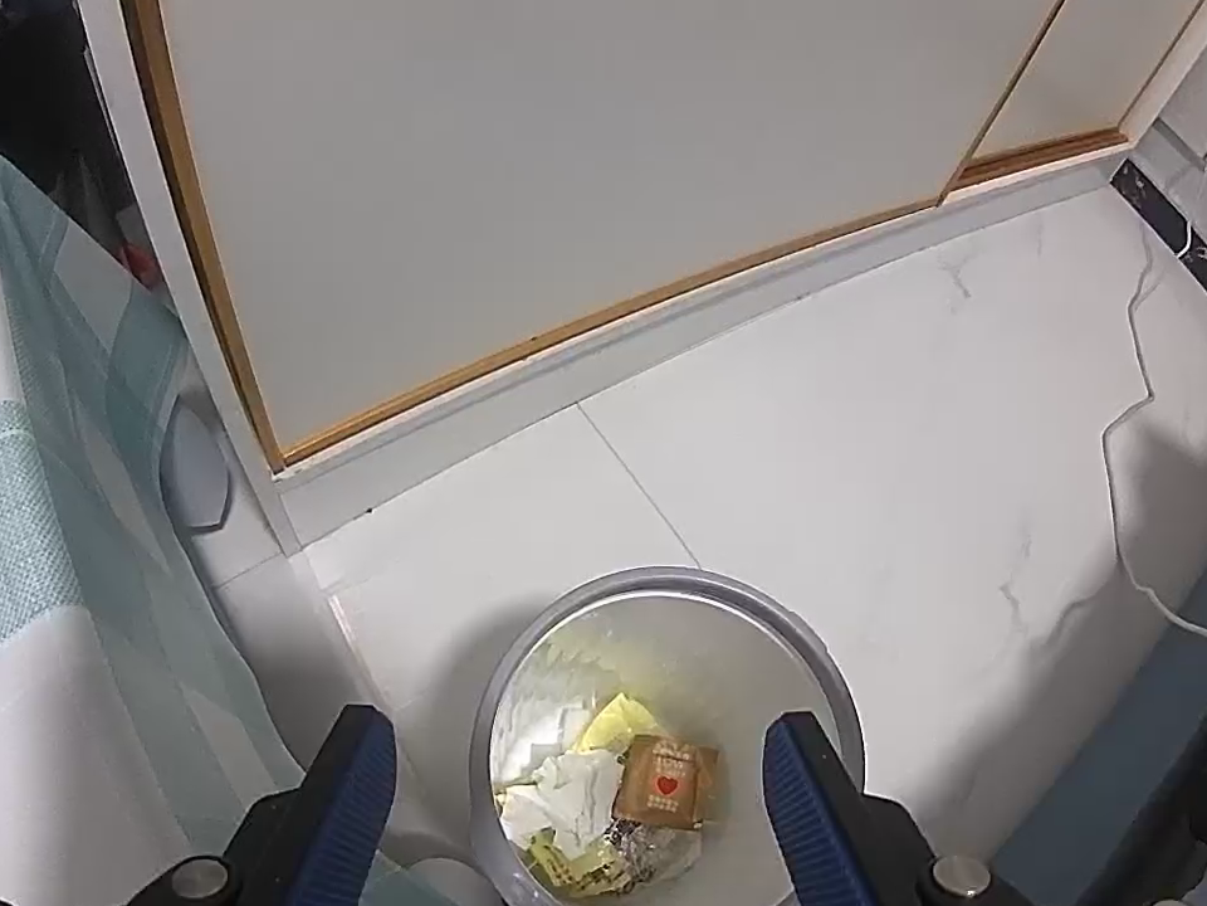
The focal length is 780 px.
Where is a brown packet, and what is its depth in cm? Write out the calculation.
Location: (670, 783)
Edge pixels: (657, 828), (678, 737)
Span in the image = √((678 − 657)² + (828 − 737)²) = 93 px
True span ≈ 6.7 cm
Distance = focal length × true span ÷ span in the image = 780 × 6.7 ÷ 93 = 56.2 cm
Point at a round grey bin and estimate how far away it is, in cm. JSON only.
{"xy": [809, 673], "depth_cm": 40.1}
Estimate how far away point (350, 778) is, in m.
0.096
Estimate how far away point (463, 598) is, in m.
0.630
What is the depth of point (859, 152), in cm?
59.5
